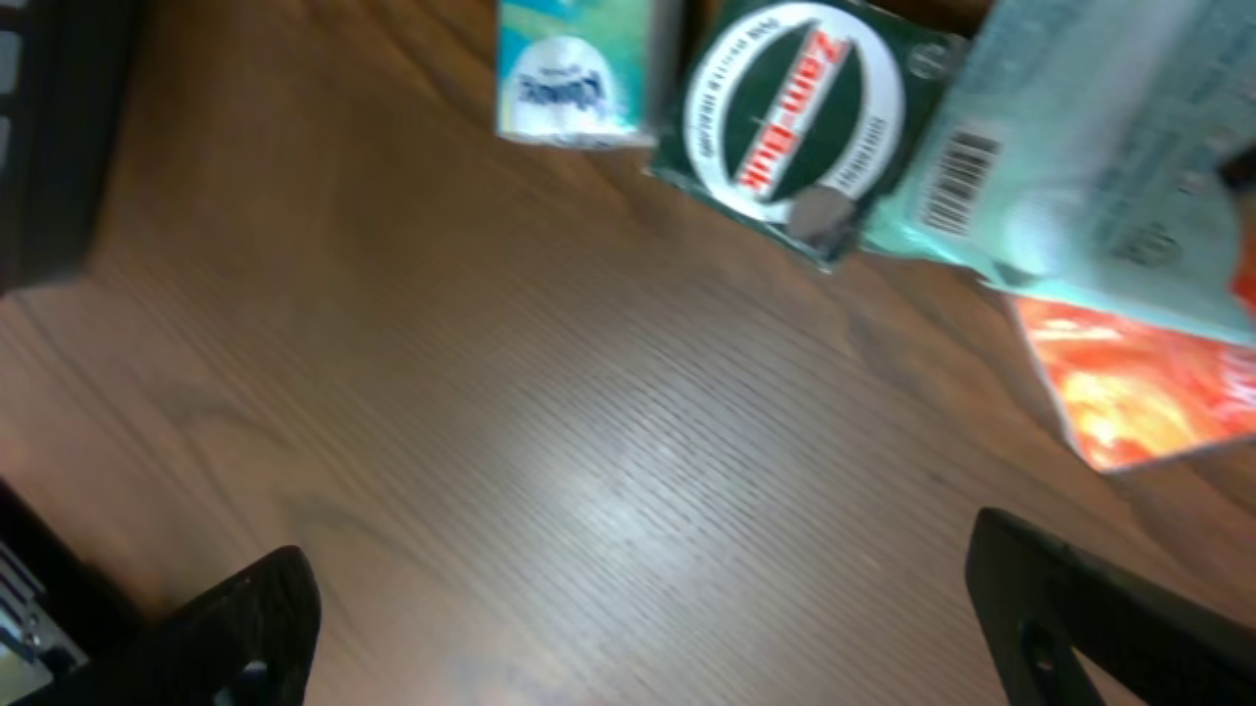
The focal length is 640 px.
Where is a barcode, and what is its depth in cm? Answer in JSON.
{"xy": [970, 153], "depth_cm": 14.7}
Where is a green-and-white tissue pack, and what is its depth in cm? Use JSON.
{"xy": [585, 50], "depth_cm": 17.9}
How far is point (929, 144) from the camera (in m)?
0.156
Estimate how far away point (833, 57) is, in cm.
16.0
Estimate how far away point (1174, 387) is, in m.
0.139
